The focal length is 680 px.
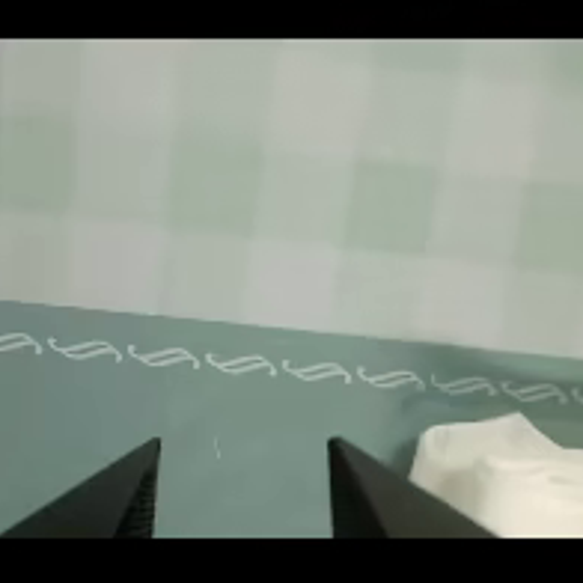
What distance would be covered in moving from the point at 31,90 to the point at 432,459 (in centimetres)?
24.7

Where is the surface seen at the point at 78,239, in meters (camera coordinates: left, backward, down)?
(0.099, -0.312, -0.024)

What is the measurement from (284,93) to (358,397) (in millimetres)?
150

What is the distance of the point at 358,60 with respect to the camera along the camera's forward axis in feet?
1.054

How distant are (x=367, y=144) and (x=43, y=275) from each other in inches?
6.45

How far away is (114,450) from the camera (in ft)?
1.068

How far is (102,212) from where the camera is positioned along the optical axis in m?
0.312

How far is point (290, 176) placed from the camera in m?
0.324

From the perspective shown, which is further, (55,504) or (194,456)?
(194,456)

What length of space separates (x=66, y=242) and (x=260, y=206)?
92 mm

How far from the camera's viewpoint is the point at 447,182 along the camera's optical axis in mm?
336

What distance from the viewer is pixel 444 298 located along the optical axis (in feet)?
1.127

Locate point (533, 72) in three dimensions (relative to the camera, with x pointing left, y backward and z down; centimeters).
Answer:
(-11.2, -33.5, -10.2)

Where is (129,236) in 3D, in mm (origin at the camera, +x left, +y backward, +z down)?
(76, -316, -26)

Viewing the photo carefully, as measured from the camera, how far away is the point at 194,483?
333mm

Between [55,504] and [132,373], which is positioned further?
[132,373]

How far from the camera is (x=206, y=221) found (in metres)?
0.321

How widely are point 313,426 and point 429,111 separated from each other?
0.528 feet

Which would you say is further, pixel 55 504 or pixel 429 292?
pixel 429 292

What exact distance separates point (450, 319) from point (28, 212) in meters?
0.209

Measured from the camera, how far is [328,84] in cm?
32.0
